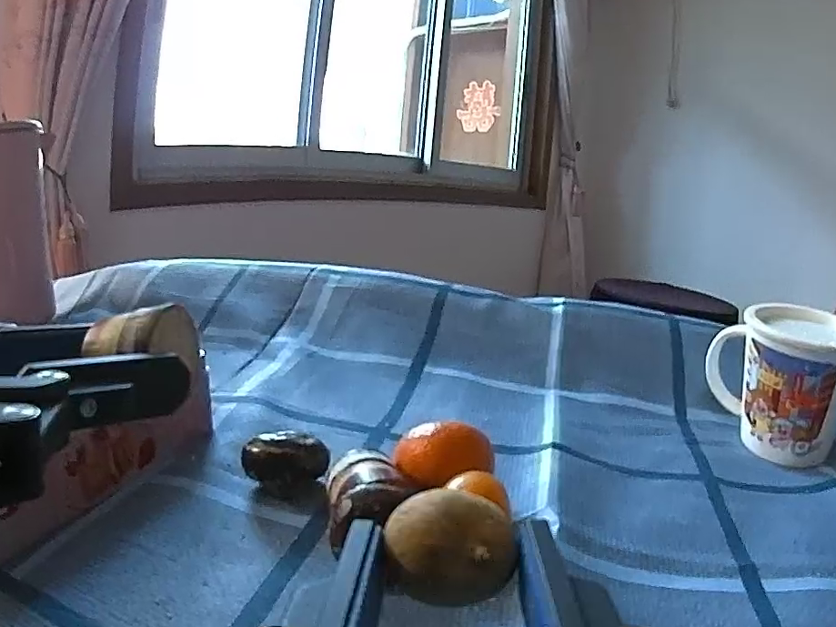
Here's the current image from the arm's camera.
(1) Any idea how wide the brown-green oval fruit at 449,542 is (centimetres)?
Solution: 2.6 centimetres.
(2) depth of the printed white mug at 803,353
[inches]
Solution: 11.9 inches.
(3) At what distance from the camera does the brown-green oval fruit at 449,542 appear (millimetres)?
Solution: 109 millimetres.
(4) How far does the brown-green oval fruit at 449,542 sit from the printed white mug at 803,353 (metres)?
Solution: 0.304 metres.
